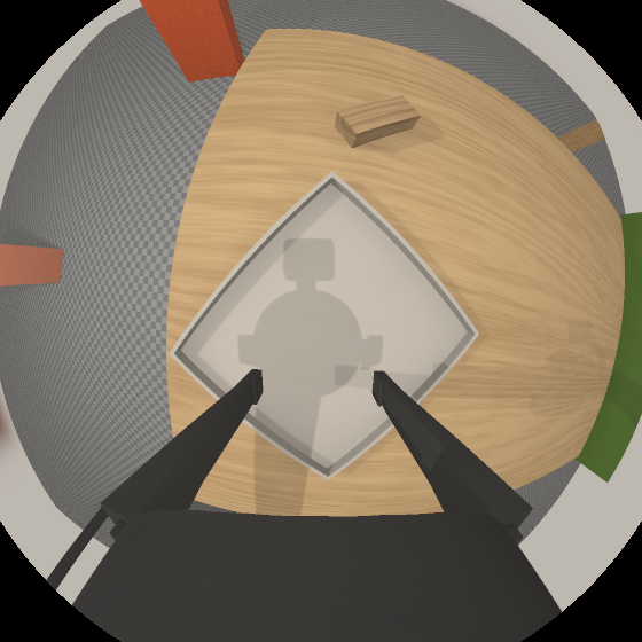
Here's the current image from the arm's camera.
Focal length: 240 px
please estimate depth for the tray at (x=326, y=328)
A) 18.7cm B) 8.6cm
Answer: A) 18.7cm
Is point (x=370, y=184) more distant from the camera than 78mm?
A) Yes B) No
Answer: A) Yes
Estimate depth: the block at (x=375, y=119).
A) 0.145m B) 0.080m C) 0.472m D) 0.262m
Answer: A) 0.145m
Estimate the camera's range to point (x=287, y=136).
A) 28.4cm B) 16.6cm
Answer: B) 16.6cm
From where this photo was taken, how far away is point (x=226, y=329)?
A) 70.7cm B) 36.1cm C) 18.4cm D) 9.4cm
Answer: C) 18.4cm
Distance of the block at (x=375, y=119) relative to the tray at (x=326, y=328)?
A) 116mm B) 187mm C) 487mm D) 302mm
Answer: B) 187mm
